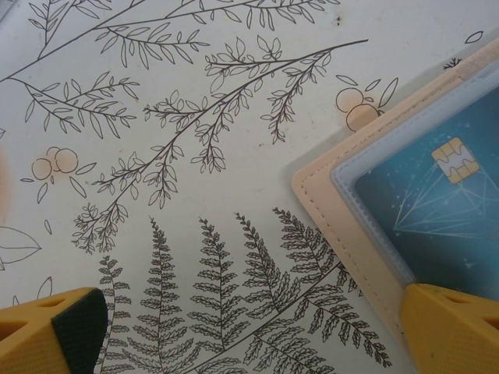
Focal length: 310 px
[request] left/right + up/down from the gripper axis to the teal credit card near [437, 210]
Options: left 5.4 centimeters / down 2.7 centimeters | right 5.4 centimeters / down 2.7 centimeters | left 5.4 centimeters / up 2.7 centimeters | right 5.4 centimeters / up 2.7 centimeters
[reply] right 5.4 centimeters / up 2.7 centimeters
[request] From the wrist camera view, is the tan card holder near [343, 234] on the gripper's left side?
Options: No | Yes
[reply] No
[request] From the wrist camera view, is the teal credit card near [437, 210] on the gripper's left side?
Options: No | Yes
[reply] No
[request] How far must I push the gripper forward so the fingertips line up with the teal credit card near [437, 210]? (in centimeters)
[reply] 0.9 centimeters
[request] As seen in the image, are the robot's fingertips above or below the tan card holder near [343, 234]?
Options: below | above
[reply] below
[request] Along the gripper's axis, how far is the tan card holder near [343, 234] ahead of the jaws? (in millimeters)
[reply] 13 millimeters
